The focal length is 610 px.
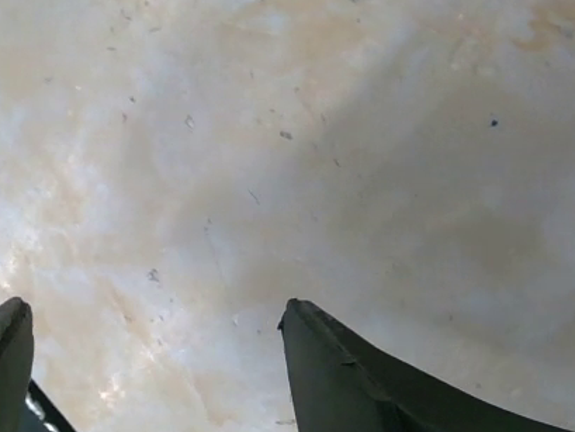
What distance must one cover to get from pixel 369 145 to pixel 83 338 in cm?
12.6

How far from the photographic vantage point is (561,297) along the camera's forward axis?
5.84 inches

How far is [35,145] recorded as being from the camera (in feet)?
0.636

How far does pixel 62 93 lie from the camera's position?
184 millimetres

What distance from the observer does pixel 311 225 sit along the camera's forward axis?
165 millimetres

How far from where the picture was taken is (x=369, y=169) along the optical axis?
0.155 metres

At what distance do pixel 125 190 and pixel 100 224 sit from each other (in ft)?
0.057

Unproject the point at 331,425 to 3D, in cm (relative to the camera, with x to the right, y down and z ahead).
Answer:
(0.7, 3.7, 11.0)

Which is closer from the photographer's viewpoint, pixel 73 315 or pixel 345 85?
pixel 345 85

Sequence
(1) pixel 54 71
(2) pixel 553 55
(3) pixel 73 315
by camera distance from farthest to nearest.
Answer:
1. (3) pixel 73 315
2. (1) pixel 54 71
3. (2) pixel 553 55

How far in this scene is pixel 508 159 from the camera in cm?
14.4

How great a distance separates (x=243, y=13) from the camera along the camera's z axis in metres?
0.154

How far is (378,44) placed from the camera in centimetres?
14.6

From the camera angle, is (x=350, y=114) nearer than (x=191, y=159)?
Yes

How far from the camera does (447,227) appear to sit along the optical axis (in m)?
0.153

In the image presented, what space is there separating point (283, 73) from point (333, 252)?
48 mm

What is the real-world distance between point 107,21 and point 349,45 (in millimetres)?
71

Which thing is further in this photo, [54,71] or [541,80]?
[54,71]

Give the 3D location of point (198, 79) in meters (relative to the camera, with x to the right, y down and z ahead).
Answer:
(-0.024, -0.037, 0.164)

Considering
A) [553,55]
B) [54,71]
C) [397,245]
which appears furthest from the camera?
[54,71]

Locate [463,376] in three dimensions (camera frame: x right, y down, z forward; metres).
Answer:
(0.043, 0.041, 0.163)

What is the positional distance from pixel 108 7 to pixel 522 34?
0.106 metres

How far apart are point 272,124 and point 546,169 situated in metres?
0.064
